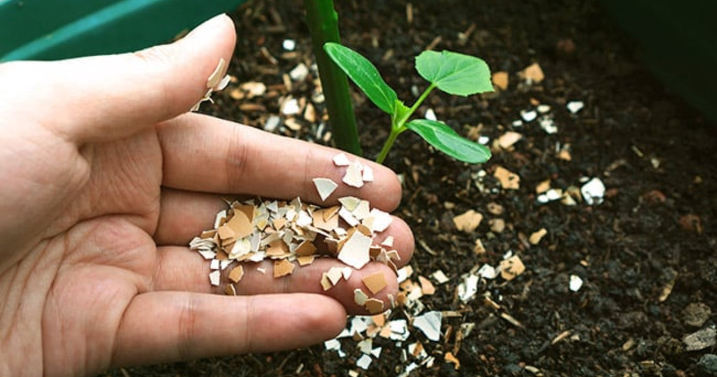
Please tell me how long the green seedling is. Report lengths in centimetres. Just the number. 6.3
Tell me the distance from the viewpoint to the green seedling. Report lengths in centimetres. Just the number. 40.3
